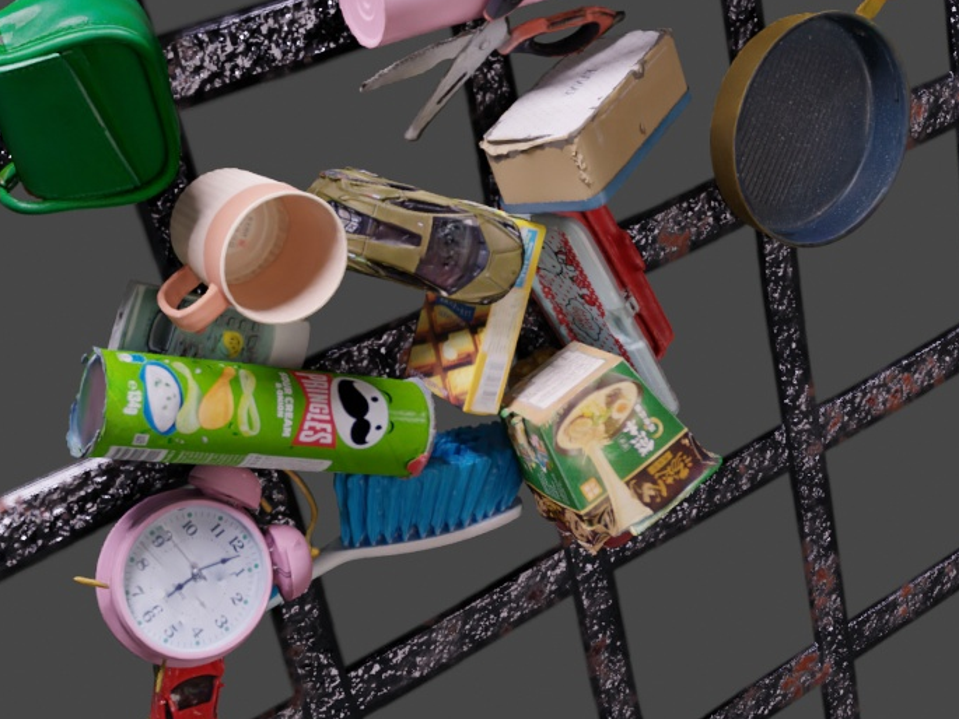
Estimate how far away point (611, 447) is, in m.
0.86
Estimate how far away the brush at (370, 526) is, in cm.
93.2
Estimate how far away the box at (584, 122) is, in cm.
90.1
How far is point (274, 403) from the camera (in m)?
0.81
